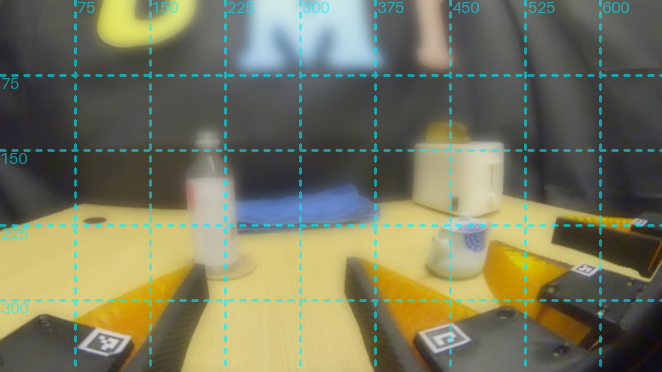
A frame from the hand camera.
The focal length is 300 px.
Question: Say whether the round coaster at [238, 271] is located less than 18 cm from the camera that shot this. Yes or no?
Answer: no

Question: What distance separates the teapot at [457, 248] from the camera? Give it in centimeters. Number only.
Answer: 33.8

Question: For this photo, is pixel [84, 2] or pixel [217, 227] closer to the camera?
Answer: pixel [217, 227]

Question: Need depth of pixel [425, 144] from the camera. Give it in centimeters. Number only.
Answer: 68.8

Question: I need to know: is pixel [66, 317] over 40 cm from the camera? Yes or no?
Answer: no

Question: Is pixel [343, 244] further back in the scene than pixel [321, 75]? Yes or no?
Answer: no

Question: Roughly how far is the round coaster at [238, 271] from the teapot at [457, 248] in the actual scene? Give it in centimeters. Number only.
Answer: 29.5

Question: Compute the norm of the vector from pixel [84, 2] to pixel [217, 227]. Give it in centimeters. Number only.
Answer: 90.7

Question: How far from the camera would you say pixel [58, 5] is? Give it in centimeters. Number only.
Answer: 43.4

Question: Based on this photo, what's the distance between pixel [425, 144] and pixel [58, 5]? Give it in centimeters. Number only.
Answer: 122.7

